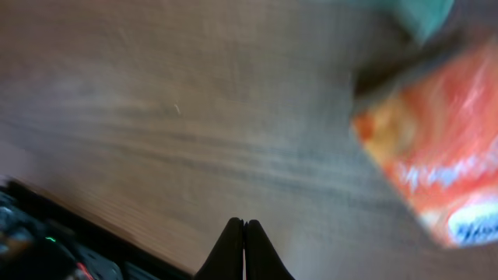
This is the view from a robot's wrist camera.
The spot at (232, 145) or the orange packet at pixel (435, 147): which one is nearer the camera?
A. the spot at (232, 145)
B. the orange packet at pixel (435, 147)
B. the orange packet at pixel (435, 147)
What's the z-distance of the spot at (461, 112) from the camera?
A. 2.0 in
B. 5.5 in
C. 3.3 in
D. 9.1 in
C. 3.3 in
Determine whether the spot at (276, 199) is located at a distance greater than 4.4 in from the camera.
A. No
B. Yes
B. Yes
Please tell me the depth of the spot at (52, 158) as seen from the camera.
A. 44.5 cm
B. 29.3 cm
B. 29.3 cm
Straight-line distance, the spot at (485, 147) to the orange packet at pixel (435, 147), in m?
0.014 m
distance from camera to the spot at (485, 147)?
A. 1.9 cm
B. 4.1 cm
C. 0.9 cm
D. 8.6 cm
D. 8.6 cm
